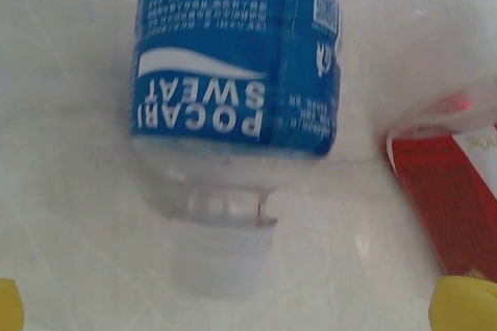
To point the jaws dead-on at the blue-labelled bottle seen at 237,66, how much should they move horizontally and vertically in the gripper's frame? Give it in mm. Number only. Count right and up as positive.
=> 3, 46
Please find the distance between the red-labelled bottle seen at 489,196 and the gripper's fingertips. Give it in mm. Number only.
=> 101
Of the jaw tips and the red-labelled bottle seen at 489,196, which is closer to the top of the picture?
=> the red-labelled bottle seen at 489,196
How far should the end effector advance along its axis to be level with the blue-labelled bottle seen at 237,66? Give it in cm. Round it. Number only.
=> 3
